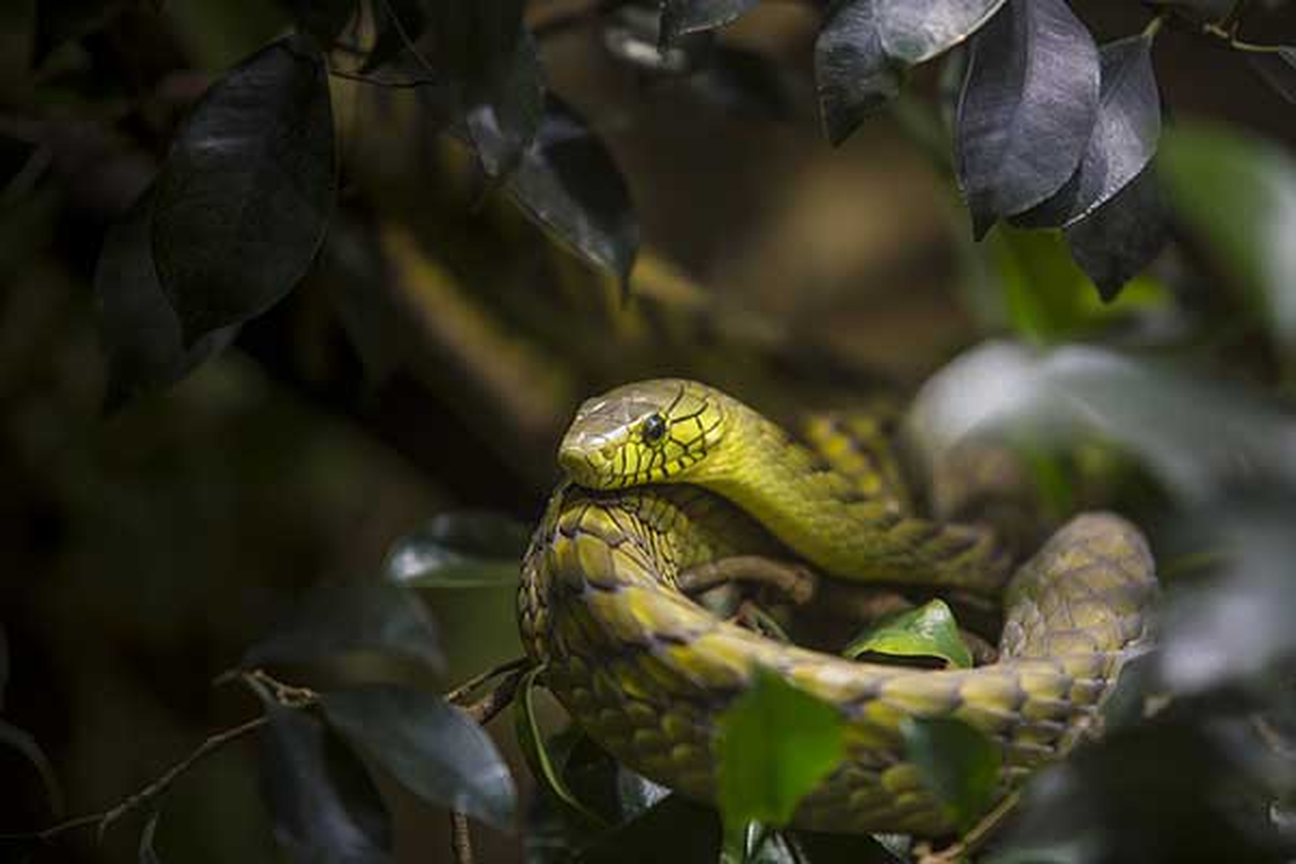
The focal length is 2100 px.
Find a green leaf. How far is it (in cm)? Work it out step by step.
Position in the image: (247, 189)
Endpoints: (193, 342), (299, 37)
Span in pixels = sqrt((299 - 193)^2 + (342 - 37)^2) = 323 px
True span ≈ 8.0 cm
Depth = focal length * true span / span in pixels = 2100 * 8.0 / 323 = 52.0 cm
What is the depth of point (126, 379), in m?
0.57
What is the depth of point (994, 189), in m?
0.51
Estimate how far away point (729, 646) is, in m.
0.50
